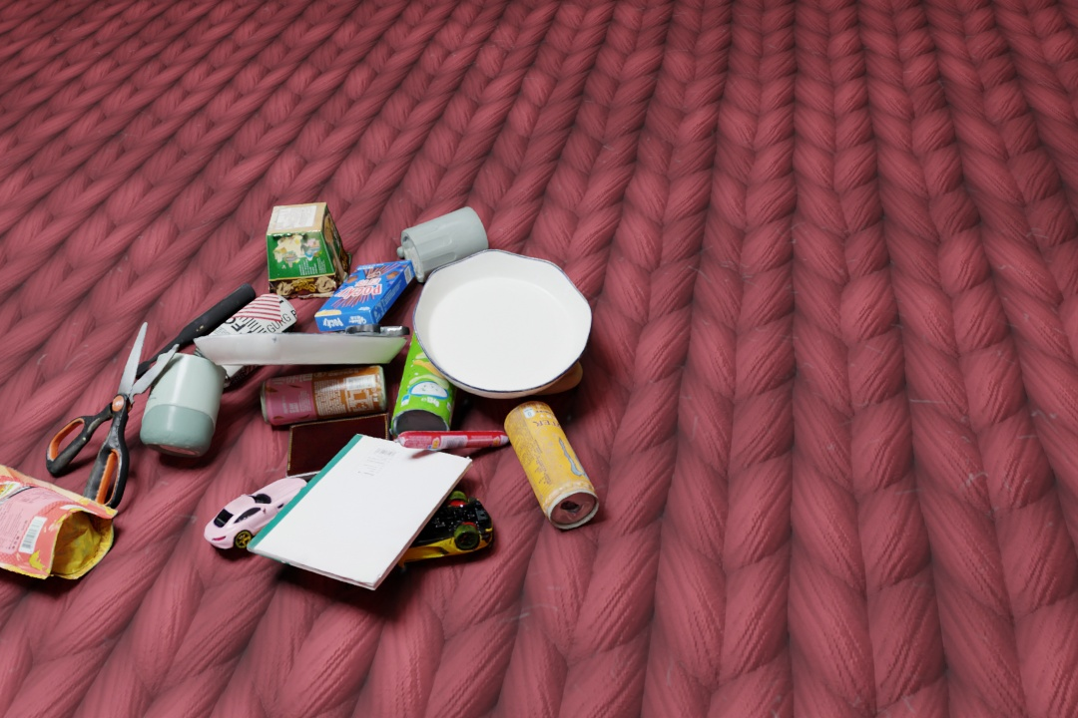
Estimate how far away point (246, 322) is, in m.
1.173
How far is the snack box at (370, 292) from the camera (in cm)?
125.1
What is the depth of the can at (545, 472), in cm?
98.8
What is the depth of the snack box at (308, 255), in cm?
131.9
